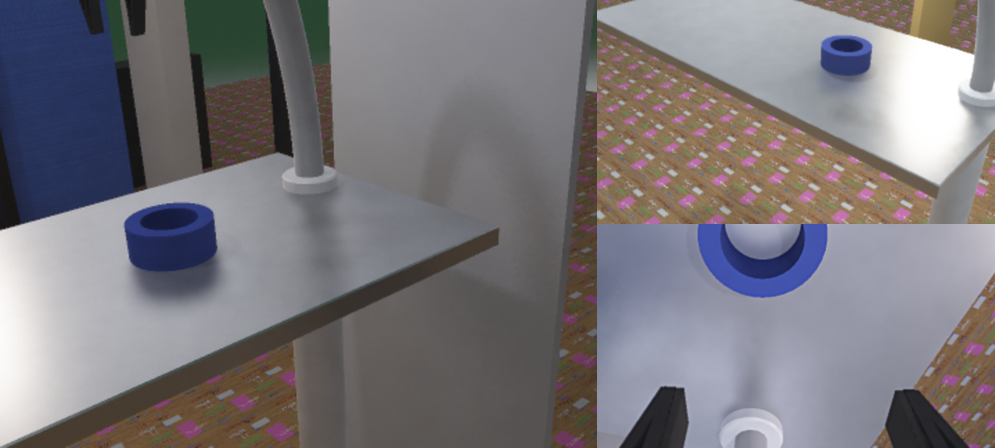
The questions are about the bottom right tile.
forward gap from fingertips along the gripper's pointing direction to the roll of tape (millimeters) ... 260
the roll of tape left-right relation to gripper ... left
